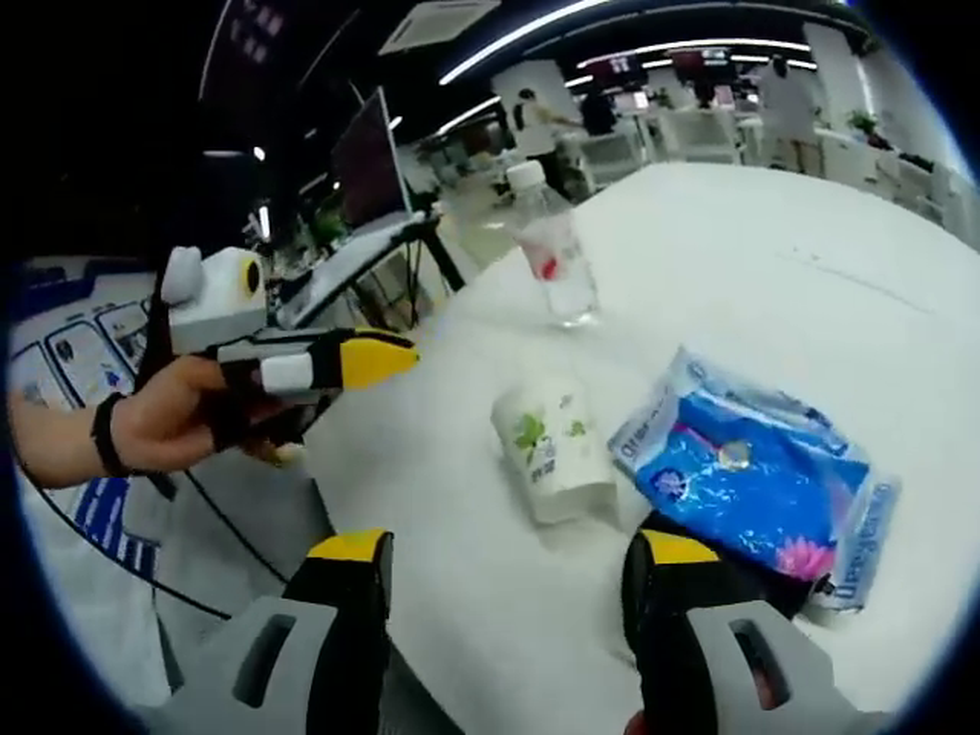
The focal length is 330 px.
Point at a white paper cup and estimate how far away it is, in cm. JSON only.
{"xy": [552, 444], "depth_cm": 18.4}
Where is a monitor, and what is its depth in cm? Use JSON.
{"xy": [368, 163], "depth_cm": 43.3}
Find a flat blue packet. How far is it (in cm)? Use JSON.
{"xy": [760, 483], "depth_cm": 12.8}
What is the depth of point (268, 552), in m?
0.218
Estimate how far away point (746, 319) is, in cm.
25.7
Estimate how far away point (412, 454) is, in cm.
31.2
